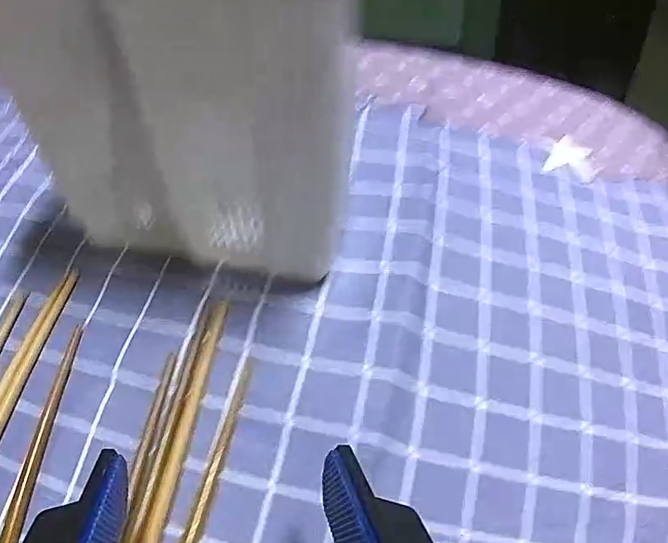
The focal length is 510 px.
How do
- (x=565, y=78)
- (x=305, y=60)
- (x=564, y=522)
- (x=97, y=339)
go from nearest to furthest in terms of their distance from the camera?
1. (x=305, y=60)
2. (x=564, y=522)
3. (x=97, y=339)
4. (x=565, y=78)

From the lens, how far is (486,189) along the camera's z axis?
283mm

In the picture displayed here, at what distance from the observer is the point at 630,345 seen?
0.225 meters

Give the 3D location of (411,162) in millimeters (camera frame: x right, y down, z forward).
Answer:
(47, -63, 292)

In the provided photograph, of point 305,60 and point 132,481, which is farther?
point 132,481

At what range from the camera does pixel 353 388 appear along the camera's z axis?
8.05 inches

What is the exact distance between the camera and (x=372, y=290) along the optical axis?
235 millimetres

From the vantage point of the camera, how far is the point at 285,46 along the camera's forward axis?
0.140 metres

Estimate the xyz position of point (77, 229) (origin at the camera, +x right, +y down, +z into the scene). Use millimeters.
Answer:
(-140, -26, 257)

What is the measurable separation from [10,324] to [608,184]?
363 millimetres

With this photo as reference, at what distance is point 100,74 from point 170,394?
0.429ft

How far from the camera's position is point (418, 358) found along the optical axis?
0.215 m

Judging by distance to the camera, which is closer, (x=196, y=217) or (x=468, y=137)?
(x=196, y=217)

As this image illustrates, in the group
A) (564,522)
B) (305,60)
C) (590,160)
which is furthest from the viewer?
(590,160)

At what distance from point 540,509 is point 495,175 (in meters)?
0.187

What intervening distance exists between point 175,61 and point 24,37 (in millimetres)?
60

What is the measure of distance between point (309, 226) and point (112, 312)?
102 mm

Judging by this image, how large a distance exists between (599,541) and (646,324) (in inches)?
4.63

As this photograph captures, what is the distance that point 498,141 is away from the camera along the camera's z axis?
0.313 metres

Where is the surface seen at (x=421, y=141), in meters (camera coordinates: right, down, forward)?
(0.056, -0.079, 0.305)

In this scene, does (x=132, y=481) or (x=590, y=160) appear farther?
(x=590, y=160)

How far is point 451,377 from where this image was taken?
0.211m

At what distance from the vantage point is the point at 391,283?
9.35 inches
